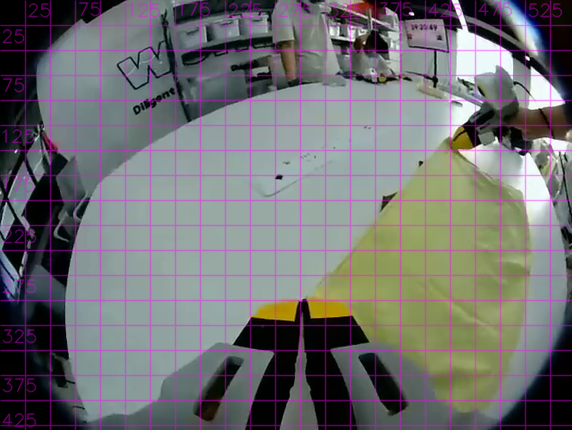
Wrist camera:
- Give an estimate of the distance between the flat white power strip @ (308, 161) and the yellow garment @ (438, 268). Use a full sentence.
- From the flat white power strip @ (308, 161) to the yellow garment @ (438, 268) it is 22 centimeters.
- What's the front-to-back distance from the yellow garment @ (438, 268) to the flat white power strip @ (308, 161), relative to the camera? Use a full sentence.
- The distance from the camera to the flat white power strip @ (308, 161) exceeds that to the yellow garment @ (438, 268) by 15 centimeters.
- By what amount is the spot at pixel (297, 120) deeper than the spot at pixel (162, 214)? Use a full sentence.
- Relative to the spot at pixel (162, 214), the spot at pixel (297, 120) is further back by 16 centimeters.
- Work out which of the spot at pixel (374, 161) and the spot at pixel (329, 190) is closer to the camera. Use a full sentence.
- Between the spot at pixel (374, 161) and the spot at pixel (329, 190), the one that comes first in depth is the spot at pixel (329, 190).
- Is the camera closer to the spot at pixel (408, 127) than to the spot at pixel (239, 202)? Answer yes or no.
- No.
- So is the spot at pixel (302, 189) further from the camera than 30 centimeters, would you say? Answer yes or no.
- No.
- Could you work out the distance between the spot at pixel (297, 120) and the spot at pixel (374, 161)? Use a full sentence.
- In the real scene, the spot at pixel (297, 120) and the spot at pixel (374, 161) are separated by 22 centimeters, point to point.
